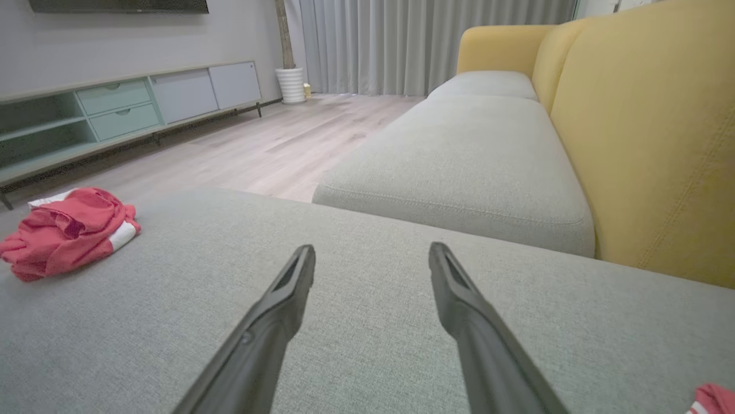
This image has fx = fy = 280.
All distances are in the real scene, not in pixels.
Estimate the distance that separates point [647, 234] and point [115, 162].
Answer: 2.637 meters
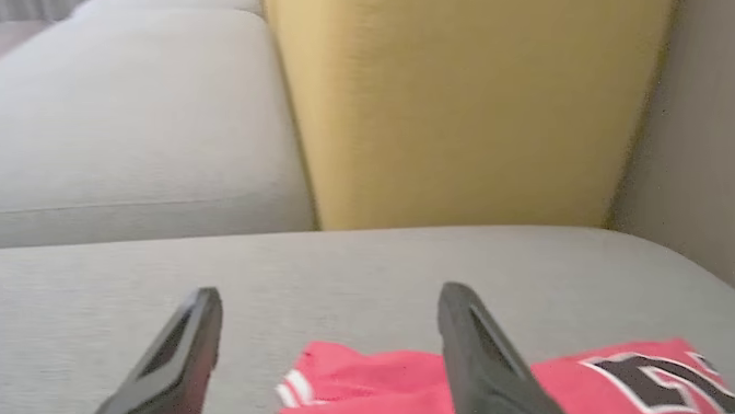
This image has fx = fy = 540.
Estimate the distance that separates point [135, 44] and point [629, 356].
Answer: 1.006 meters
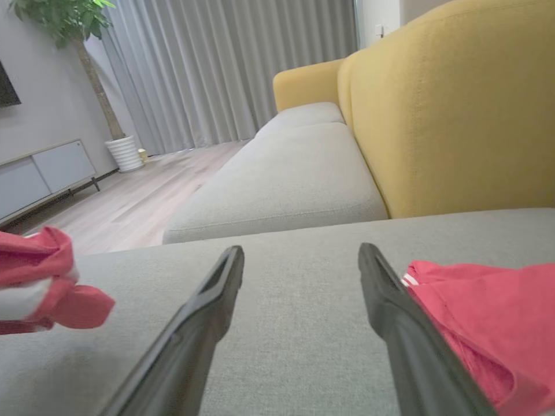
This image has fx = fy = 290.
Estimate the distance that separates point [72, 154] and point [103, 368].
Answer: 2.901 meters
